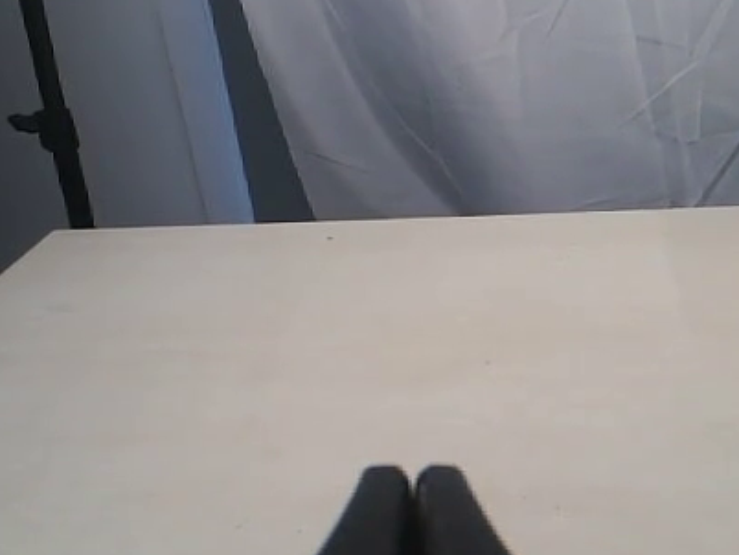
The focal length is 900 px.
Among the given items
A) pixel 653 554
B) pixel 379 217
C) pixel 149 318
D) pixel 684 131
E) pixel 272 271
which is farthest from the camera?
pixel 379 217

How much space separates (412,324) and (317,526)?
0.179 m

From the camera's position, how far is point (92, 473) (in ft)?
1.532

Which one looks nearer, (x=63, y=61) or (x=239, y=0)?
(x=239, y=0)

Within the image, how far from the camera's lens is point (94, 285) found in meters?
0.667

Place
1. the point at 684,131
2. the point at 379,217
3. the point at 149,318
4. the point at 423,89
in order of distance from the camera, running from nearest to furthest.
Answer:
the point at 149,318 < the point at 684,131 < the point at 423,89 < the point at 379,217

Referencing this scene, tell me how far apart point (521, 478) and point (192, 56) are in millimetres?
746

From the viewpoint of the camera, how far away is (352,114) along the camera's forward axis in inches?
37.41

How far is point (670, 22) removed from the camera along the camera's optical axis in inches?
29.69

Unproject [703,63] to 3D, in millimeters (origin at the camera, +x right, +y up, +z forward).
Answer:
(283, 181, 761)

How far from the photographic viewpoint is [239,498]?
17.07 inches

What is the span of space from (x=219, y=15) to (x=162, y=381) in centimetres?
56.8

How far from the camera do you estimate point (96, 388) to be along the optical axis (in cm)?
53.9

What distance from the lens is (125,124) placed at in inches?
42.97

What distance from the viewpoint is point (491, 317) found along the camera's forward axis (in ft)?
1.830

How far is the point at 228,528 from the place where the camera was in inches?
16.38

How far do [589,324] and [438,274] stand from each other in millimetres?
120

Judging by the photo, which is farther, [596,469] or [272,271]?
[272,271]

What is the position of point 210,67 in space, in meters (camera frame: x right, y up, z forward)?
(-0.177, 0.235, 1.026)

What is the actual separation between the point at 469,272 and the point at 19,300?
32.2cm

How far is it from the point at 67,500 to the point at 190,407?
0.085m

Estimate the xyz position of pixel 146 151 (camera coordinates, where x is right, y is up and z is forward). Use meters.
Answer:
(-0.268, 0.151, 1.105)

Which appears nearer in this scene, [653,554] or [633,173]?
[653,554]
